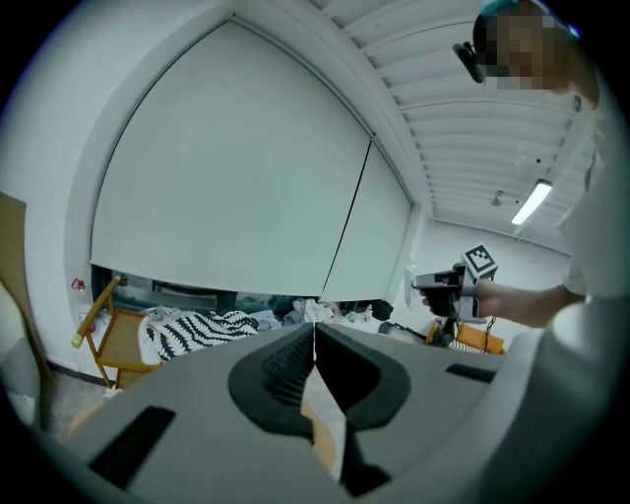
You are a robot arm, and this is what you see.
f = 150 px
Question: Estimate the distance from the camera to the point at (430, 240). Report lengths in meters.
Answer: 3.08

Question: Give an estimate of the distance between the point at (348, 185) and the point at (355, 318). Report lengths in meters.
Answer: 1.75

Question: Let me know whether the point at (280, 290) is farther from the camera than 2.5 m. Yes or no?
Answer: No

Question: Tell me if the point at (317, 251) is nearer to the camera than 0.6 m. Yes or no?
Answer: No

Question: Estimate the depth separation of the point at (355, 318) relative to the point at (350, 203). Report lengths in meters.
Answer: 0.58

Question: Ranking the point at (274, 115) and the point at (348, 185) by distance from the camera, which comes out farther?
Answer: point at (348, 185)

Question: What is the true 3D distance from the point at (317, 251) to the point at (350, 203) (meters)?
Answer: 0.60

